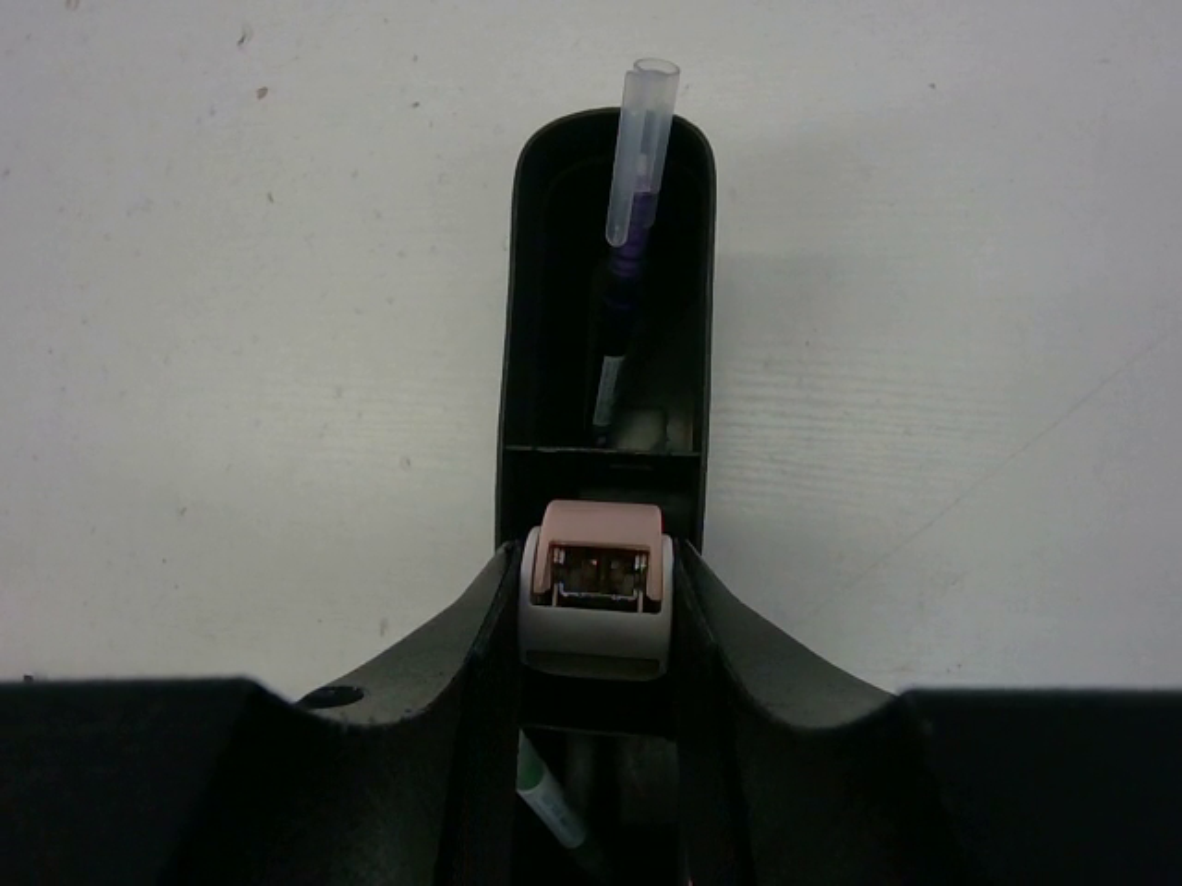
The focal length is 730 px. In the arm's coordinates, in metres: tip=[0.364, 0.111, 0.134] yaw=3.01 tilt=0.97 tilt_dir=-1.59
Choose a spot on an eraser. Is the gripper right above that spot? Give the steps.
Eraser: at (595, 619)
Spot straight below the gripper: (598, 541)
Gap right in the picture ≈ 0.004 m
Gap up in the picture ≈ -0.013 m
Picture right, in the arm's axes = (cos(yaw), sin(yaw)) = (cos(3.01), sin(3.01)) = (-0.991, 0.131)
Picture up, in the arm's axes = (-sin(yaw), cos(yaw)) = (-0.131, -0.991)
Move = gap right × picture right + gap up × picture up = 0.004 × (-0.991, 0.131) + (-0.013) × (-0.131, -0.991) = (-0.002, 0.013) m
New position = tip + move = (0.364, 0.111) + (-0.002, 0.013) = (0.362, 0.124) m
Distance to move = √((-0.002)² + 0.013²) = 0.013 m
Lined up (within 0.02 m)? 0.013 < 0.02, so yes
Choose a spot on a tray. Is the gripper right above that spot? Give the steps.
Tray: at (523, 333)
Spot straight below the gripper: (598, 541)
Gap right in the picture ≈ -0.025 m
Gap up in the picture ≈ 0.052 m
Picture right, in the arm's axes = (cos(yaw), sin(yaw)) = (cos(3.01), sin(3.01)) = (-0.991, 0.131)
Picture up, in the arm's axes = (-sin(yaw), cos(yaw)) = (-0.131, -0.991)
Move = gap right × picture right + gap up × picture up = -0.025 × (-0.991, 0.131) + 0.052 × (-0.131, -0.991) = (0.018, -0.055) m
New position = tip + move = (0.364, 0.111) + (0.018, -0.055) = (0.382, 0.056) m
Distance to move = √(0.018² + (-0.055)²) = 0.058 m
Lined up (within 0.02 m)? 0.058 ≥ 0.02, so no
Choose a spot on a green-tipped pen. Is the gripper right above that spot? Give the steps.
Green-tipped pen: at (549, 807)
Spot straight below the gripper: (598, 541)
Gap right in the picture ≈ -0.023 m
Gap up in the picture ≈ -0.072 m
Picture right, in the arm's axes = (cos(yaw), sin(yaw)) = (cos(3.01), sin(3.01)) = (-0.991, 0.131)
Picture up, in the arm's axes = (-sin(yaw), cos(yaw)) = (-0.131, -0.991)
Move = gap right × picture right + gap up × picture up = -0.023 × (-0.991, 0.131) + (-0.072) × (-0.131, -0.991) = (0.032, 0.068) m
New position = tip + move = (0.364, 0.111) + (0.032, 0.068) = (0.396, 0.179) m
Distance to move = √(0.032² + 0.068²) = 0.075 m
Lined up (within 0.02 m)? 0.075 ≥ 0.02, so no
